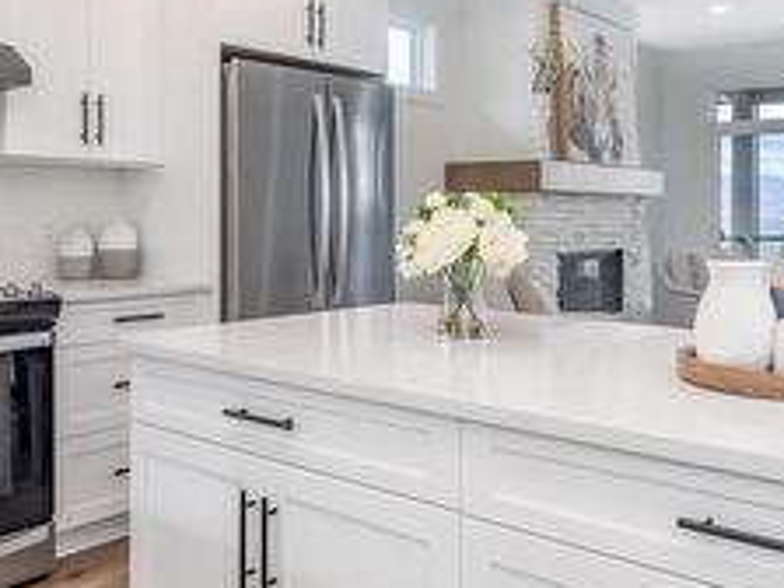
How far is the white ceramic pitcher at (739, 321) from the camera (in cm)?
141.6
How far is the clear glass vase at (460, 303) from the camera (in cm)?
196.4
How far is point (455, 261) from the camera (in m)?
1.893
